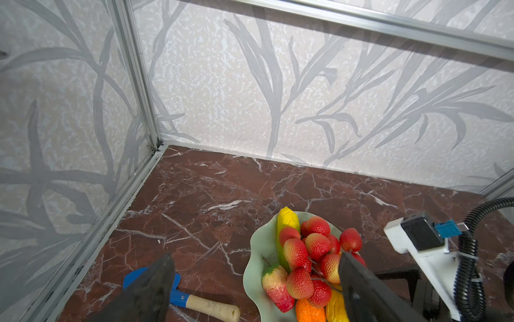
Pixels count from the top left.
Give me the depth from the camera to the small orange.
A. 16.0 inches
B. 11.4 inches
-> B. 11.4 inches
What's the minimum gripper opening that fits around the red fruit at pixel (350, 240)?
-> 1.4 inches
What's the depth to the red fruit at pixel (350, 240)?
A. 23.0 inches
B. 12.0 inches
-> B. 12.0 inches
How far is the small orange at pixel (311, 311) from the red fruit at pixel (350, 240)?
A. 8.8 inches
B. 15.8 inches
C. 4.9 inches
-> C. 4.9 inches
